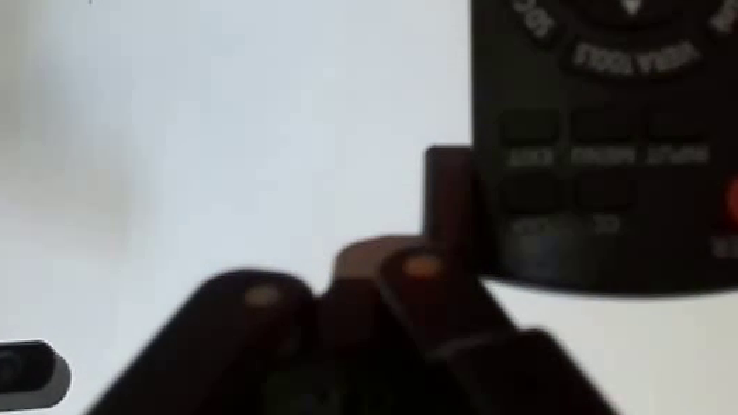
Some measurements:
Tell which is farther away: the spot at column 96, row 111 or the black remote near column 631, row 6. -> the spot at column 96, row 111
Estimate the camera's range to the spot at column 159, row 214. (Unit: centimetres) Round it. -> approximately 67 centimetres
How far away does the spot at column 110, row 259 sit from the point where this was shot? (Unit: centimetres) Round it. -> approximately 69 centimetres
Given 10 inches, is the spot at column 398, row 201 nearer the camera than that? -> nope
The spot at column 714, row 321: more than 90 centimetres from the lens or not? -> nope
